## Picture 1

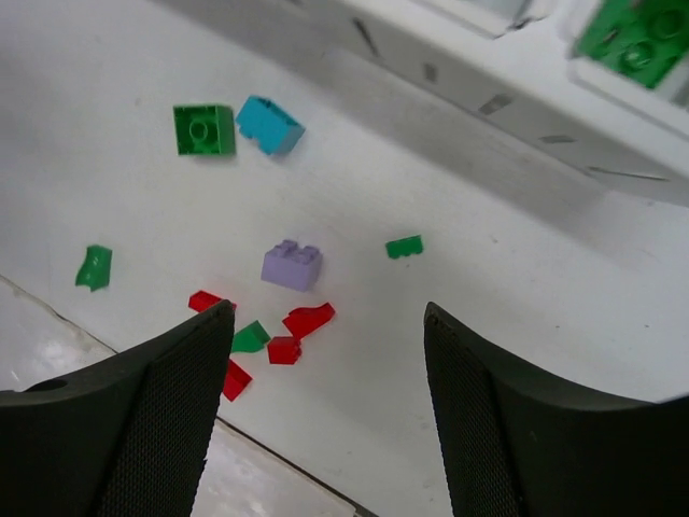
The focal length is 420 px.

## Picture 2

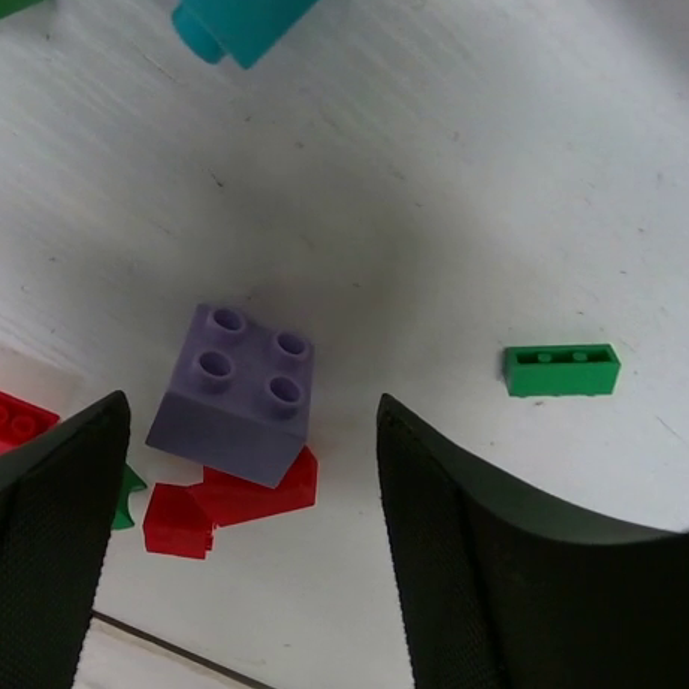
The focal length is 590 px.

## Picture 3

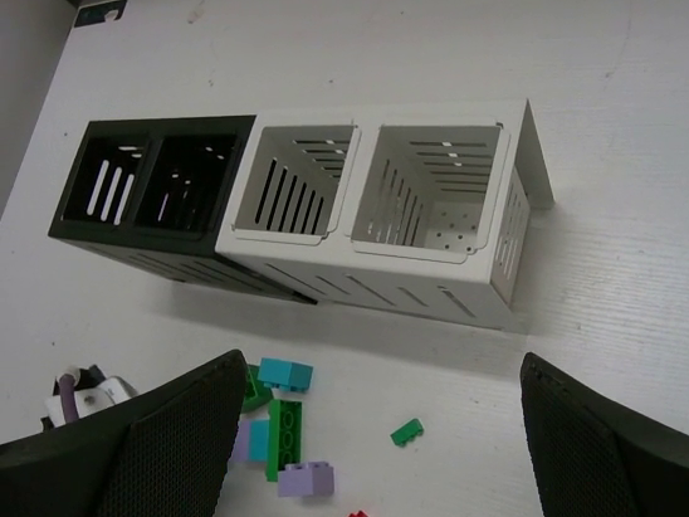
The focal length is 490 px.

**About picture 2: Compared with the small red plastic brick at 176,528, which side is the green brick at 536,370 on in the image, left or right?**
right

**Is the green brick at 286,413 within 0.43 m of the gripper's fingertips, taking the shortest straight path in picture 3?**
yes

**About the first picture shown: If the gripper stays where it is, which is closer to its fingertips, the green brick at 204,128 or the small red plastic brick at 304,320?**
the small red plastic brick

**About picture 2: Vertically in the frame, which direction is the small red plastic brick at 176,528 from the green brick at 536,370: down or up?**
down

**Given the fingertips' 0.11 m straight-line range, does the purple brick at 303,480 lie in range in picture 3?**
no

